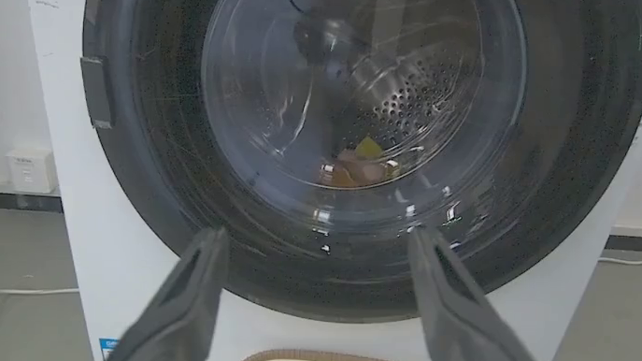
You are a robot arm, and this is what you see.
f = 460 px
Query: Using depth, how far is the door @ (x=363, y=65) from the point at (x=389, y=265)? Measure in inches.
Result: Just about 8 inches.
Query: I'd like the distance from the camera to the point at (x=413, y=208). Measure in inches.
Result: 20 inches or so.
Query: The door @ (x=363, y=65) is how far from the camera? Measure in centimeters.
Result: It's about 47 centimeters away.
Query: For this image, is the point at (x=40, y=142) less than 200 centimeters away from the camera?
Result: Yes.
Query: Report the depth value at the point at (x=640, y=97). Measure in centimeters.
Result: The camera is 40 centimeters from the point at (x=640, y=97).
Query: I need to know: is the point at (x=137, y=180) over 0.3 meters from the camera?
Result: Yes.
